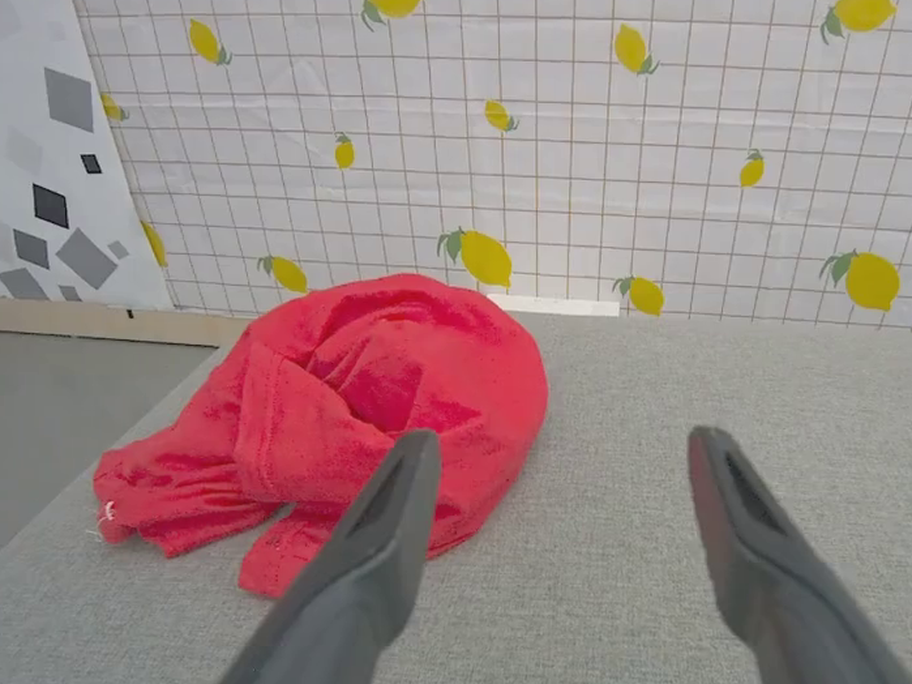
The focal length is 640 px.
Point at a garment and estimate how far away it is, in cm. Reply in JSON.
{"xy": [386, 357], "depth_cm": 29.6}
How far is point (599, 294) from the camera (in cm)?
100.2
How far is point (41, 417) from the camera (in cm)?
99.1
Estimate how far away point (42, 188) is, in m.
1.005
